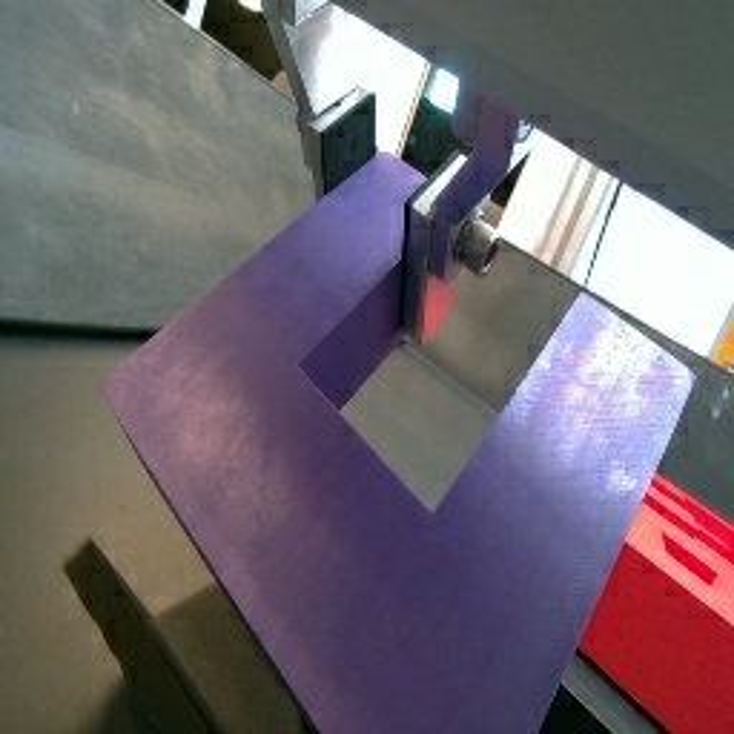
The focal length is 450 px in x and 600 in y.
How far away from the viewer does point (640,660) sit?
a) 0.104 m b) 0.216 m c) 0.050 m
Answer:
b
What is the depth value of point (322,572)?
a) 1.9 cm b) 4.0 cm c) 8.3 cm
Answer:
c
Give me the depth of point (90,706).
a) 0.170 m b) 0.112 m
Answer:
b
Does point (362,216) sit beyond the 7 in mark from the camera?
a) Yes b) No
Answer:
b
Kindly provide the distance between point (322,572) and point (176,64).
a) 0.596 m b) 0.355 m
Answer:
b
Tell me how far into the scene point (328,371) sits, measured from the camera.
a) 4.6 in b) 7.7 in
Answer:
a
